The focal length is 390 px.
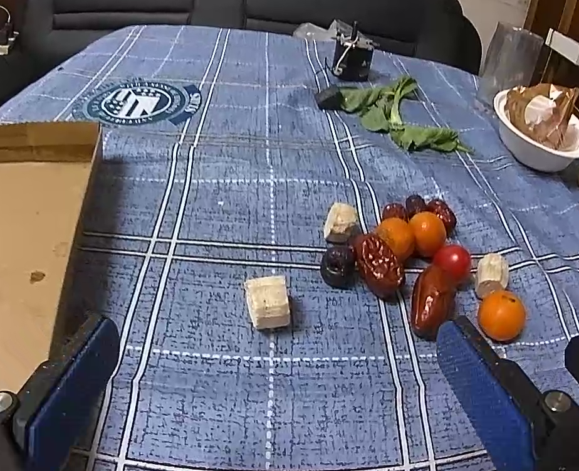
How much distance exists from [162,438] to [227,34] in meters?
0.64

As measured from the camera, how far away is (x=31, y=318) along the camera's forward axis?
7.51 inches

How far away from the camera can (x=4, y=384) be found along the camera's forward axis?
0.16 m

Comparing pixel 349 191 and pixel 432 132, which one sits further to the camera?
pixel 432 132

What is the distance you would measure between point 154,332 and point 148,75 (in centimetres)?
39.1

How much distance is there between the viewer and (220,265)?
0.831 ft

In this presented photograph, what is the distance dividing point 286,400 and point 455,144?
1.176ft

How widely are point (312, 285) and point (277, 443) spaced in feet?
0.36

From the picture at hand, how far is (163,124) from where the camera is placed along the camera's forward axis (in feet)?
1.24

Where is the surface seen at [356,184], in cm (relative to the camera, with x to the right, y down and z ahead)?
(5.9, -4.4, 33.0)

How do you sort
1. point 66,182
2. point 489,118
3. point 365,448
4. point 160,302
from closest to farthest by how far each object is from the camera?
point 365,448, point 160,302, point 66,182, point 489,118

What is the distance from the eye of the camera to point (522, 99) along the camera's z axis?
38.6 centimetres

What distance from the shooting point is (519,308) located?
0.22 m

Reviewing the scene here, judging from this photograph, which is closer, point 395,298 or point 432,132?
point 395,298

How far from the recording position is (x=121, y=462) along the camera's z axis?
150 mm

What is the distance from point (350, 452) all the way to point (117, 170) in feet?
0.93

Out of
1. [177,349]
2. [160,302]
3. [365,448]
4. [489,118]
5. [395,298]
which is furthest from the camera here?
[489,118]

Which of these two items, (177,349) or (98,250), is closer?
(177,349)

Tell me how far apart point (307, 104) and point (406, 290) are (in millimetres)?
278

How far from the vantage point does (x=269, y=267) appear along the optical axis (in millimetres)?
258

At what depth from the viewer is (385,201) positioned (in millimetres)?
322

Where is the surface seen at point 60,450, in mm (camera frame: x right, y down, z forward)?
(-50, 49, 64)

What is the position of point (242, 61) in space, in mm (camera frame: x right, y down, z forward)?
(-70, -264, 540)
